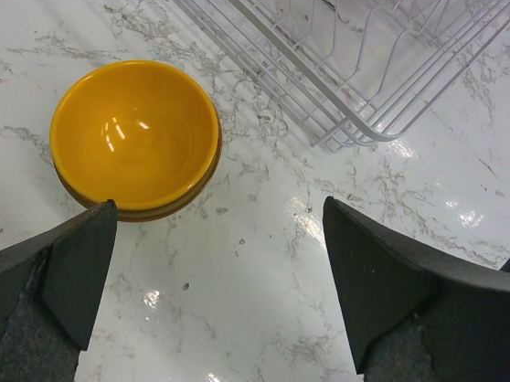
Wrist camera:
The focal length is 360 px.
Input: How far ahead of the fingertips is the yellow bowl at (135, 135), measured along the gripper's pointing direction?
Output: 11.0cm from the fingertips.
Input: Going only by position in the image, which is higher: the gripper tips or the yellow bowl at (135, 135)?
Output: In the image, the yellow bowl at (135, 135) appears higher than the gripper tips.
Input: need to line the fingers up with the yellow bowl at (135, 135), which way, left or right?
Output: Looks like left.
